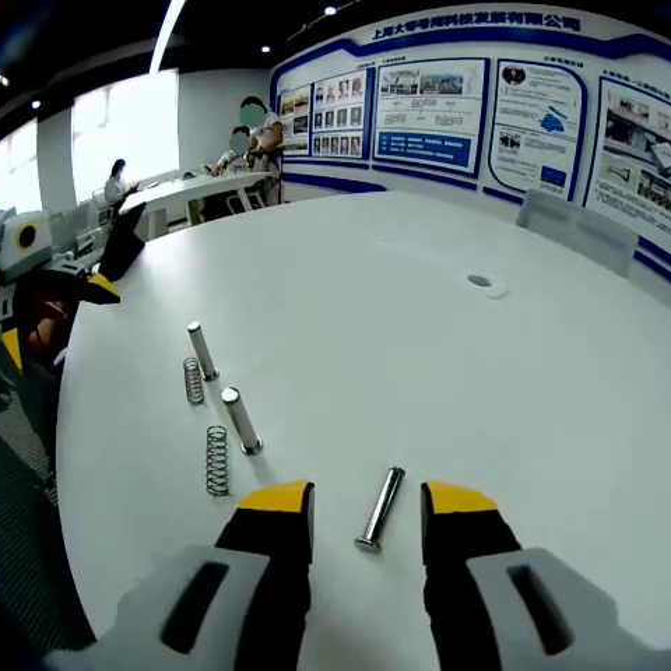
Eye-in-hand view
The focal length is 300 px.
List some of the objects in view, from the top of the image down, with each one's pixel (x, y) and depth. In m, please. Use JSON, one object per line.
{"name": "blue white display board", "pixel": [341, 102], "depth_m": 2.354}
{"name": "blue white display board", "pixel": [294, 104], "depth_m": 2.832}
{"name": "blue white display board", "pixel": [429, 112], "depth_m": 1.807}
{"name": "white table", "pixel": [157, 199], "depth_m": 1.399}
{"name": "gray mesh chair", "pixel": [590, 234], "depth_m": 0.683}
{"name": "silver metal pin", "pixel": [195, 332], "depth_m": 0.211}
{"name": "metal coil spring", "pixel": [193, 378], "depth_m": 0.240}
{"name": "silver metal pin", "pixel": [250, 443], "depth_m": 0.186}
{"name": "metal coil spring", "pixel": [217, 471], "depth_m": 0.175}
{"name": "silver metal pin", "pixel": [369, 540], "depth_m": 0.141}

